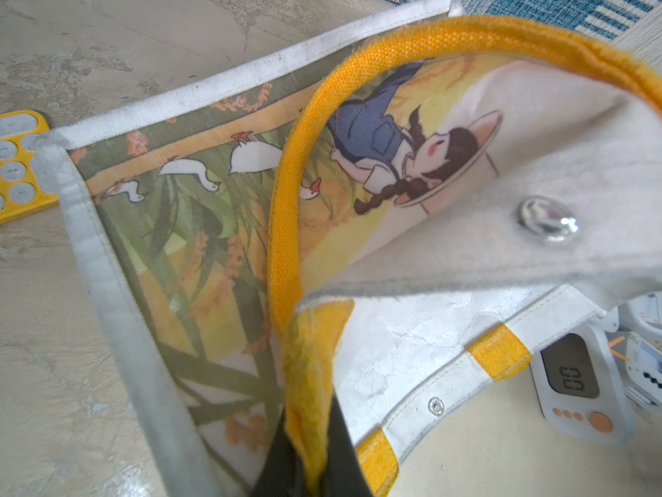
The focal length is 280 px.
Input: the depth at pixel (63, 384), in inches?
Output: 7.7 inches
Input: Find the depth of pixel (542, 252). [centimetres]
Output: 5.7 centimetres
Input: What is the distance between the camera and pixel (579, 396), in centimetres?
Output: 28.3 centimetres
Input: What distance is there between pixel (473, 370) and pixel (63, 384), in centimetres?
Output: 30.5 centimetres
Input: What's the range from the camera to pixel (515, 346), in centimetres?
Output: 22.7 centimetres
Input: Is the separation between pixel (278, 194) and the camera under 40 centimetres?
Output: Yes
